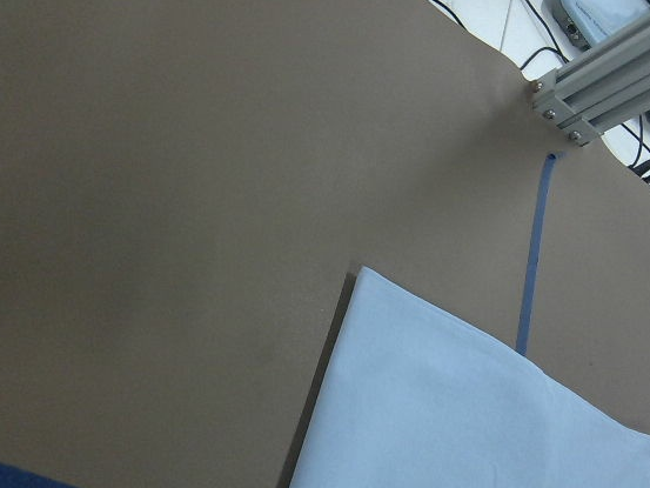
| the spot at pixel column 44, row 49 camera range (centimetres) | 27.0 |
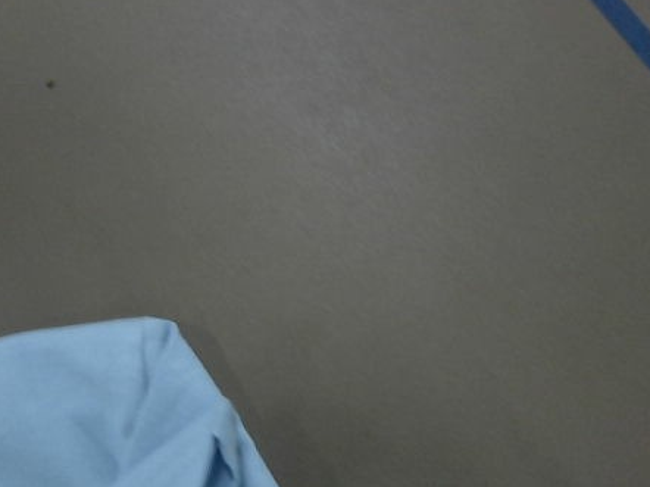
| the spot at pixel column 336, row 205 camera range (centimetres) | 26.4 |
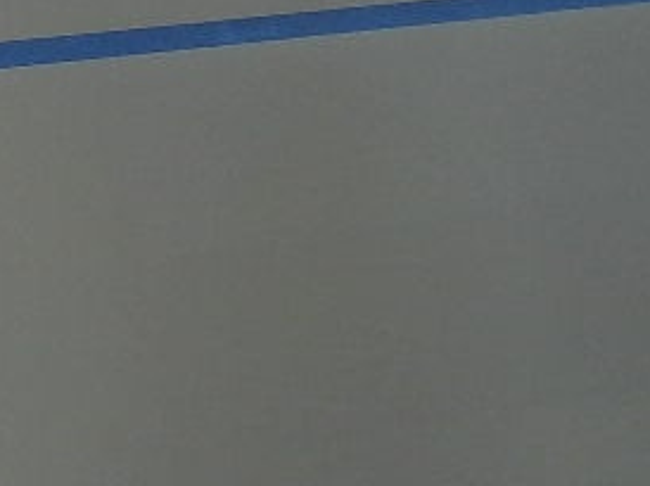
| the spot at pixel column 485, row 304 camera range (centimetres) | 45.4 |
